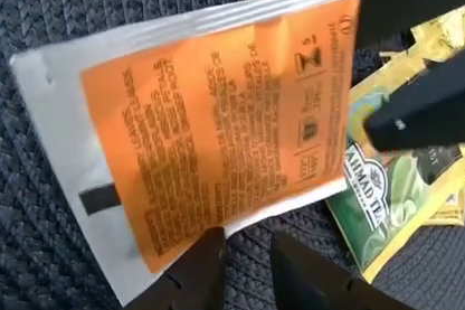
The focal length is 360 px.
- fingertip move to the orange tea packet at [187, 104]: 2 cm to the left, then 4 cm up, then 1 cm back
